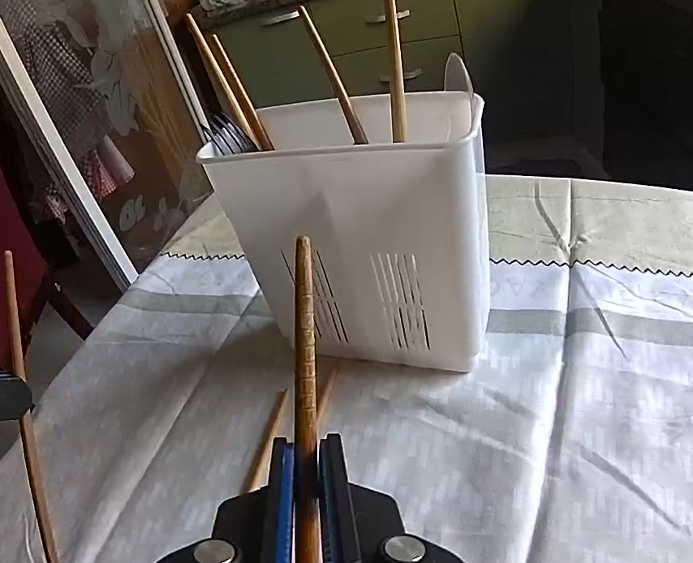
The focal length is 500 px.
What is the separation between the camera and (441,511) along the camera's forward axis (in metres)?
0.240

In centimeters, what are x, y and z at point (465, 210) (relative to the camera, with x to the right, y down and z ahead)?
(5.4, -3.3, 22.3)

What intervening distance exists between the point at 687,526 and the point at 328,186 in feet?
0.837

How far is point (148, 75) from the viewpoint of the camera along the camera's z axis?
3.976 feet

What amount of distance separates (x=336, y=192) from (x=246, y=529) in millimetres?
176

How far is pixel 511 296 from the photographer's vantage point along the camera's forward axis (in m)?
0.345

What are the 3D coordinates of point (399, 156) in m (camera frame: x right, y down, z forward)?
(0.023, -0.054, 0.210)

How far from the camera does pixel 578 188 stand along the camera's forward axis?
428 mm

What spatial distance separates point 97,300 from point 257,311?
165.6 centimetres

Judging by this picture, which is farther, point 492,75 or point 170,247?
point 492,75

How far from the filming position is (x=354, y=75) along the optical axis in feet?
5.372

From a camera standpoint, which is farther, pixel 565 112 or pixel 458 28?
pixel 565 112

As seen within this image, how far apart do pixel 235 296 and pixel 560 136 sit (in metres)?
1.761

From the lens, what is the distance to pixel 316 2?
1.455 meters

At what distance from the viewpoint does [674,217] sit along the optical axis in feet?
1.216

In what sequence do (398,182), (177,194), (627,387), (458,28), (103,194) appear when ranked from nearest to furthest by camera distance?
(398,182)
(627,387)
(103,194)
(177,194)
(458,28)

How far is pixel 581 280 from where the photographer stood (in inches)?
13.39

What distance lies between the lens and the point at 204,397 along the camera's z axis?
33.5 centimetres

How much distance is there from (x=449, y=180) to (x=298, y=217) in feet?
0.271

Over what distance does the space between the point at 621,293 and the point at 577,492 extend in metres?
0.158

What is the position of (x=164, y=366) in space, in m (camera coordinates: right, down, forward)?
(-0.142, 0.065, 0.369)

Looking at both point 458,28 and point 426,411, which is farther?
point 458,28

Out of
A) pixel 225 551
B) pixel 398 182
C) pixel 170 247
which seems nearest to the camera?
pixel 225 551
